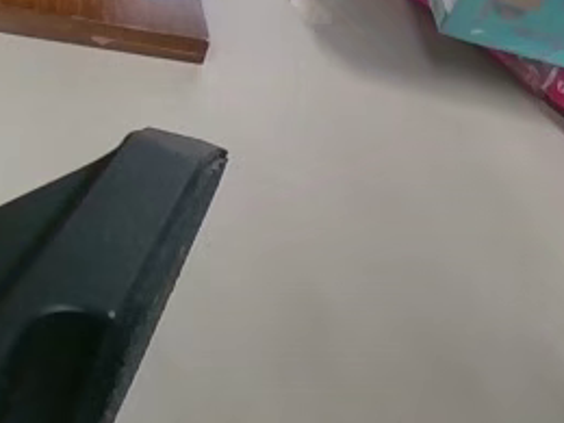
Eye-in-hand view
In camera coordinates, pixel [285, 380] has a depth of 7 in.
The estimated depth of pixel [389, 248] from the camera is 9 in.
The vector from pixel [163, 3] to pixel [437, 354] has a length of 5 in.
